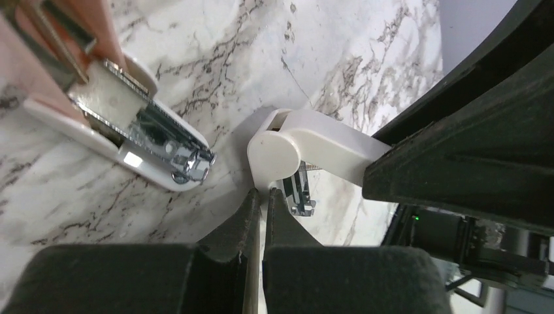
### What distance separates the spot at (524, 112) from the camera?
8.8 cm

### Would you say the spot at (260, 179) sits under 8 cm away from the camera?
nope

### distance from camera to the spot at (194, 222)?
13.5 cm

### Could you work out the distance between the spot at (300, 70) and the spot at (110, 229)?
14.1 cm

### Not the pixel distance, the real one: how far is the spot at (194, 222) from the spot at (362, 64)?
20.3 cm

